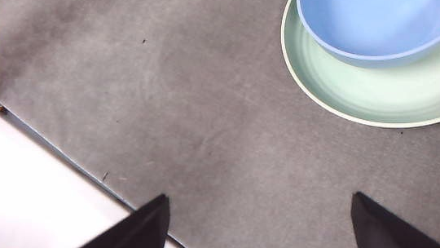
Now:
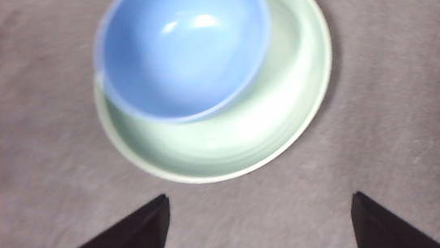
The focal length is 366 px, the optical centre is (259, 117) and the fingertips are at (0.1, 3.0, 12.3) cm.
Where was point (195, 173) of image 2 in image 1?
[349, 113]
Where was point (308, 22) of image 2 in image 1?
out of view
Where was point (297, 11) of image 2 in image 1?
out of view
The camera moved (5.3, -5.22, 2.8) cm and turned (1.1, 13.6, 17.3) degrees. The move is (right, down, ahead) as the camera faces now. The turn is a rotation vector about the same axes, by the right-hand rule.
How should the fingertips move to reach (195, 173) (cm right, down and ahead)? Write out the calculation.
Match in image 1: (349, 113)
Lens distortion: small
With the camera's turn undone = (349, 113) rotated by (-1.1, -13.6, -17.3) degrees = (258, 107)
Disparity in y = 107 - 173 = -66 px
Pixels from centre = 107 - 117 = -10 px
Depth = (focal length * move down - pixels from centre * move ahead) / disparity = (366 * (-5.22) - (-10) * 2.8) / (-66) = (-1910.52 - (-28)) / (-66) = -1882.52 / (-66) = 28.5 cm
Right of the camera = (x - centre x) * depth / focal length = (195 - 259) * 28.5 / 366 = -5.0 cm
Down from the camera = (y - centre y) * depth / focal length = (173 - 117) * 28.5 / 366 = 4.4 cm
From the fingertips = (right, down, depth) - fingertips = (-5.0, 4.4, 28.5) - (0.1, 3.0, 12.3) = (-5.1, 1.4, 16.2) cm
Between the fingers? no
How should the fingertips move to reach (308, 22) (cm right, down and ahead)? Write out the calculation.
Match in image 1: out of view, so can't triangulate
Estimated depth ≈ 32.2 cm
Right of the camera = (x - centre x) * depth / focal length = (308 - 259) * 32.2 / 366 = 4.3 cm
Down from the camera = (y - centre y) * depth / focal length = (22 - 117) * 32.2 / 366 = -8.4 cm
From the fingertips = (right, down, depth) - fingertips = (4.3, -8.4, 32.2) - (0.1, 3.0, 12.3) = (4.2, -11.4, 19.9) cm
Between the fingers? no
